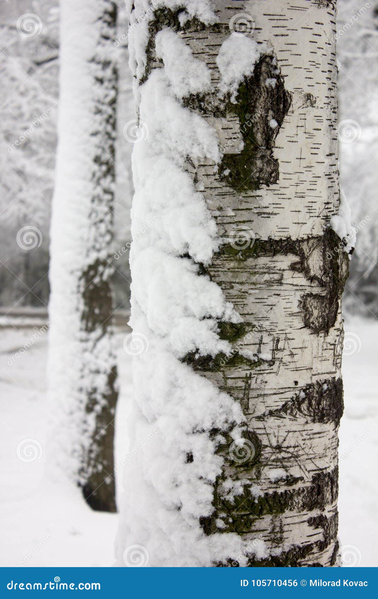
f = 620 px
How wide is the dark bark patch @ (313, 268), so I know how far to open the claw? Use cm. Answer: roughly 11.6 cm
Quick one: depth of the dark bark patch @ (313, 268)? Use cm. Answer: Close to 91.6 cm.
